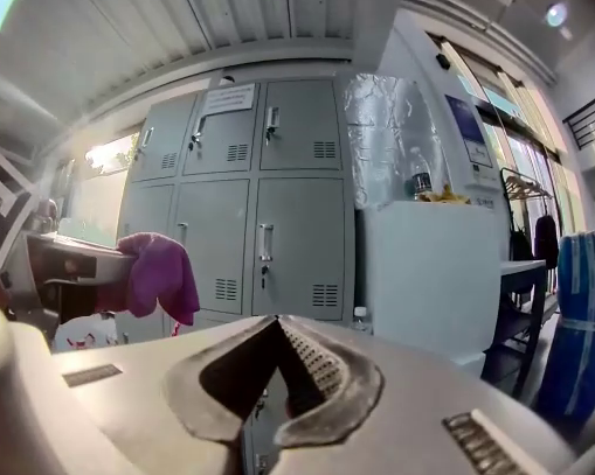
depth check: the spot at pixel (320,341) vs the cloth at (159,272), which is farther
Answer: cloth at (159,272)
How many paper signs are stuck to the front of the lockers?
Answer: There is one paper sign on the lockers.
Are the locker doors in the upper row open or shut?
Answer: They are shut.
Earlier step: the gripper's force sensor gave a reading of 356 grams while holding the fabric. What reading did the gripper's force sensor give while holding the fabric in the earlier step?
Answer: The force sensor gave a reading of 356 grams.
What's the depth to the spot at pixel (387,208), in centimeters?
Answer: 43.6
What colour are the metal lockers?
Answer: The metal lockers are grey.
